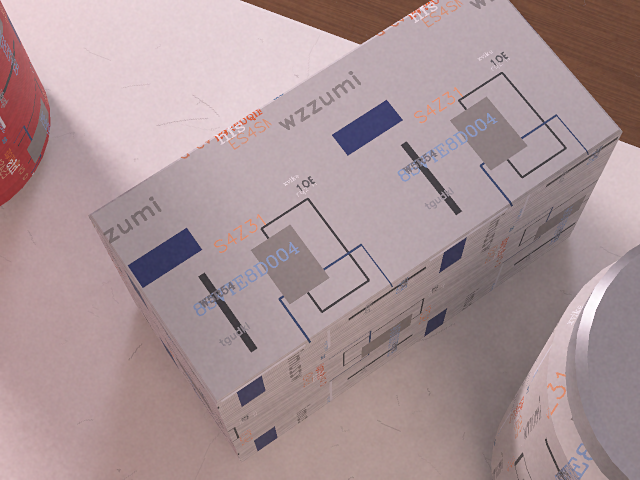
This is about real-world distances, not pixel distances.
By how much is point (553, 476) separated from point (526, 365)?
0.330ft

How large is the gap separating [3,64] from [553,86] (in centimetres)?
14.9

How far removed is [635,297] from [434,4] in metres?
0.113

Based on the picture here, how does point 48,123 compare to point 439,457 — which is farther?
point 48,123

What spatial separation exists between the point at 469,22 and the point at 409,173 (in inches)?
1.80

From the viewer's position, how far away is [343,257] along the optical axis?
0.295 m

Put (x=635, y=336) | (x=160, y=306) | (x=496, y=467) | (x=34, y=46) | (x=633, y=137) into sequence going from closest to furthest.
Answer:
1. (x=635, y=336)
2. (x=160, y=306)
3. (x=496, y=467)
4. (x=34, y=46)
5. (x=633, y=137)

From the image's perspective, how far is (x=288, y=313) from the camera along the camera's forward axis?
290 millimetres

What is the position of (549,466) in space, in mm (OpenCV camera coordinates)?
(50, 49, 266)

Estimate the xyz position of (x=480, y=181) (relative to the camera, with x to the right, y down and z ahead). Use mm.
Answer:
(40, -14, 301)

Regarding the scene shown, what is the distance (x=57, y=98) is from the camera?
0.398 m

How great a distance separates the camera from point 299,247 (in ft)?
0.972

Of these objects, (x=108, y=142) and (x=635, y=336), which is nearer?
(x=635, y=336)

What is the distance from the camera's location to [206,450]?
35.7 centimetres

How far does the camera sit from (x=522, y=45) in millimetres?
314

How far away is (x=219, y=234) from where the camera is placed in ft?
0.977

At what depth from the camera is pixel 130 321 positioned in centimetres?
37.1
